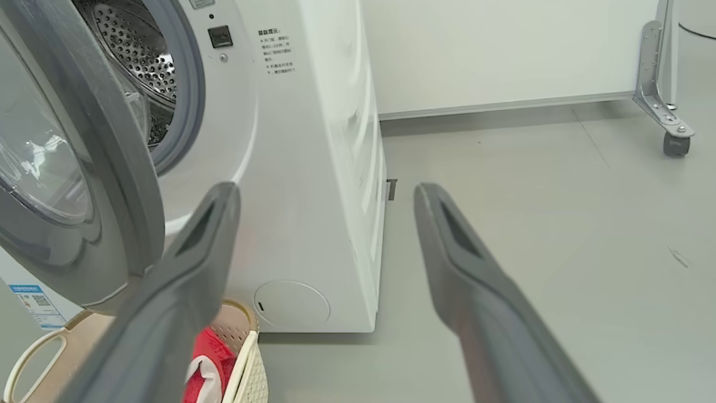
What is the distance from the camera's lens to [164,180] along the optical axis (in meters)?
0.548

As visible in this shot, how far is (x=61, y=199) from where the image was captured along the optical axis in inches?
20.09

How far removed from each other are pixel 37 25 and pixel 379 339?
0.588 meters

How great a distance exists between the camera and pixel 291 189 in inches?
20.69

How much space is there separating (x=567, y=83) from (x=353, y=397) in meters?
0.850

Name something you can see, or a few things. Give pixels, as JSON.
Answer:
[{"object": "perforated drum", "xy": [126, 38]}]

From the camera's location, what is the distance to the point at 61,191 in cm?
51.6

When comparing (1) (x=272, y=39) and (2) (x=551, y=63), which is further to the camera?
(2) (x=551, y=63)

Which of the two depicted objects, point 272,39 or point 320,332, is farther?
point 320,332

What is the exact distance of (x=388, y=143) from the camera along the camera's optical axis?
3.979 ft

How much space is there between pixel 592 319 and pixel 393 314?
280 mm

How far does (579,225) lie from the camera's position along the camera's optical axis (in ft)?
2.716

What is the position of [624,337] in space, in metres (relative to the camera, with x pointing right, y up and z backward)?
(0.352, -0.181, -0.630)

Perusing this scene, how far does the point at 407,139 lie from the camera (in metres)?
1.215

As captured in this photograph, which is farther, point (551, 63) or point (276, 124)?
point (551, 63)

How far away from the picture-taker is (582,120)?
1131 millimetres

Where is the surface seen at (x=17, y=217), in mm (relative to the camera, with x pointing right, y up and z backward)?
(-426, -21, -508)

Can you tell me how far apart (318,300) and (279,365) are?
0.437 feet
